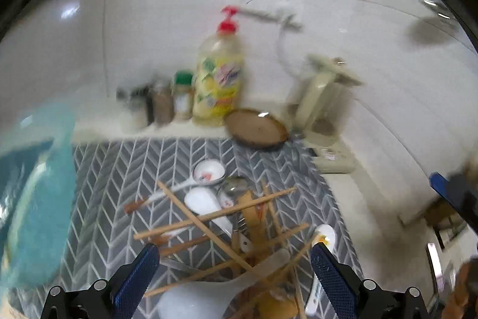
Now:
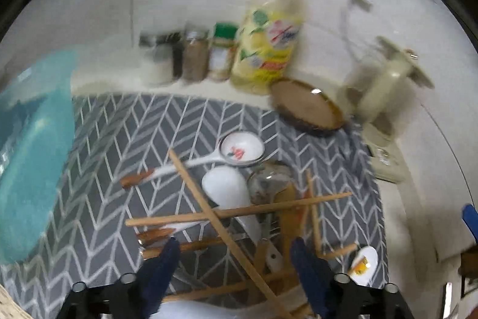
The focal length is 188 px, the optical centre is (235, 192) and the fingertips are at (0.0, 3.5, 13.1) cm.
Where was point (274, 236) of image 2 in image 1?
[243, 230]
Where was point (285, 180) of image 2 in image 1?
[244, 189]
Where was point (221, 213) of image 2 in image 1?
[202, 218]
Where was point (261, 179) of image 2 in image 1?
[226, 191]
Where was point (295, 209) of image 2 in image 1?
[256, 208]
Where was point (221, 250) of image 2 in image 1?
[207, 244]
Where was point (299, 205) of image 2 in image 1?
[257, 204]
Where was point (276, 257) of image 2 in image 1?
[247, 243]
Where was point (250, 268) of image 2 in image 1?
[231, 252]
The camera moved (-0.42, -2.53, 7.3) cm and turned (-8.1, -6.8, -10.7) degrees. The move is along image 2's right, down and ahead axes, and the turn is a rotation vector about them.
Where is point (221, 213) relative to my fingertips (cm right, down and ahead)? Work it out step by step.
Match in image 1: (202, 218)
Lens distortion: small
Corrected for the turn = (202, 218) rotated by (8.1, 6.8, 10.7) degrees = (223, 187)
Disparity in y = 187 - 213 = -26 px
Pixels from centre = 187 - 192 = -5 px
Depth = (focal length · move down - pixels from centre · move ahead) / disparity = (188 · (-2.53) - (-5) · 7.3) / (-26) = (-475.64 - (-36.5)) / (-26) = -439.14 / (-26) = 16.9 cm
Right of the camera = (x - centre x) · depth / focal length = (221 - 235) · 16.9 / 188 = -1.3 cm
Down from the camera = (y - centre y) · depth / focal length = (213 - 192) · 16.9 / 188 = 1.9 cm
From the fingertips = (right, down, depth) - fingertips = (-1.3, 1.9, 16.9) - (0.0, 3.5, 13.1) = (-1.3, -1.6, 3.8) cm
Between the fingers? no
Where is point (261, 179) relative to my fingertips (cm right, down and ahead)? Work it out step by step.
Match in image 1: (226, 191)
Lens distortion: small
Corrected for the turn = (226, 191) rotated by (8.1, 6.8, 10.7) degrees = (251, 165)
Disparity in y = 165 - 179 = -14 px
Pixels from centre = 165 - 192 = -27 px
Depth = (focal length · move down - pixels from centre · move ahead) / disparity = (188 · (-2.53) - (-27) · 7.3) / (-14) = (-475.64 - (-197.1)) / (-14) = -278.54 / (-14) = 19.9 cm
Right of the camera = (x - centre x) · depth / focal length = (261 - 235) · 19.9 / 188 = 2.8 cm
Down from the camera = (y - centre y) · depth / focal length = (179 - 192) · 19.9 / 188 = -1.4 cm
From the fingertips = (right, down, depth) - fingertips = (2.8, -1.4, 19.9) - (0.0, 3.5, 13.1) = (2.8, -4.9, 6.8) cm
Between the fingers? no
